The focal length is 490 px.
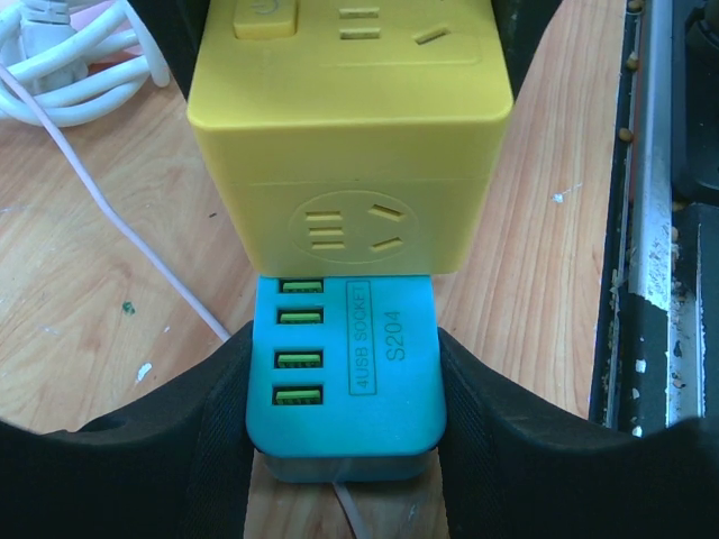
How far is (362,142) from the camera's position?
8.8cm

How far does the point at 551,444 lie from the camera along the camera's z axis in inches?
2.37

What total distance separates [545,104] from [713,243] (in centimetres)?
9.0

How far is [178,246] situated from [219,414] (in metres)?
0.104

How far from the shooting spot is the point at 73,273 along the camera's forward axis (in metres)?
0.175

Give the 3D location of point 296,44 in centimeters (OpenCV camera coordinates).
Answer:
(-1.2, -4.2, 9.0)

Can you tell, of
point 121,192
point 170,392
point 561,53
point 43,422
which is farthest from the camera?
point 561,53

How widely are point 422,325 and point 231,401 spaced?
5.2cm

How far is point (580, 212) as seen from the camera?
18.7 cm

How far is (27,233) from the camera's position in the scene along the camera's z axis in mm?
185

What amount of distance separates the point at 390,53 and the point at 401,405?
0.077 m

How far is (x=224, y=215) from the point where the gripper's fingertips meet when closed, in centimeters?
7.6

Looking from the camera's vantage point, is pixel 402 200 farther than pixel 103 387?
No

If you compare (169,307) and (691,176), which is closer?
(169,307)

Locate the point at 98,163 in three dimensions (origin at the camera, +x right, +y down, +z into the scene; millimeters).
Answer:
(-111, -45, 204)

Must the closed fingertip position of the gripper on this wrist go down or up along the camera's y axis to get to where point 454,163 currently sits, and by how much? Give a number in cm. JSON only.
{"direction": "up", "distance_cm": 4.0}

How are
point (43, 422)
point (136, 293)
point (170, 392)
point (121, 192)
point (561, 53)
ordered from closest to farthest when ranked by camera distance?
point (170, 392) → point (43, 422) → point (136, 293) → point (121, 192) → point (561, 53)

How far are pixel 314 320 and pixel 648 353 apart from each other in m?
0.112

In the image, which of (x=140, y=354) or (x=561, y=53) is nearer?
(x=140, y=354)

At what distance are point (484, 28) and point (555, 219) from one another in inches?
4.34

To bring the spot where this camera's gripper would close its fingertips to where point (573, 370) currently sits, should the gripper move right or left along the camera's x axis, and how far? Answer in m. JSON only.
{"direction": "right", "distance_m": 0.071}

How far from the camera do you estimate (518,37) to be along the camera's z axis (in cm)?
9.3

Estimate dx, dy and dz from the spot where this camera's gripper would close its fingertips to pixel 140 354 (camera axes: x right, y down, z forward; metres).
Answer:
(-0.070, 0.008, 0.009)

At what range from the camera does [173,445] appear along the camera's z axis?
0.233 ft

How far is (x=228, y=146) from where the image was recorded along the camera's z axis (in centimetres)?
8.7

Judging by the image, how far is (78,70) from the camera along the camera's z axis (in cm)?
20.6

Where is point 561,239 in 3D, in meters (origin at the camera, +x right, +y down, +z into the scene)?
(0.075, -0.011, 0.181)
